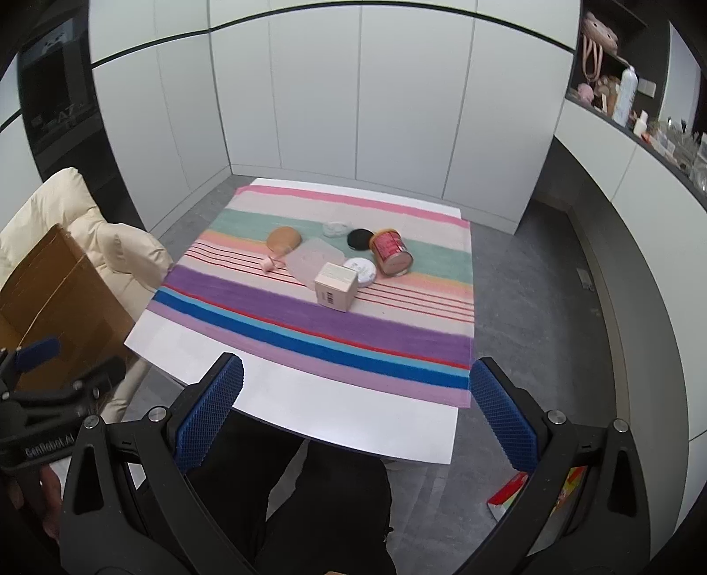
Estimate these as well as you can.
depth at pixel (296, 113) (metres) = 1.213
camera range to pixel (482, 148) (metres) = 1.044
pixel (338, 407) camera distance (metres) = 0.320
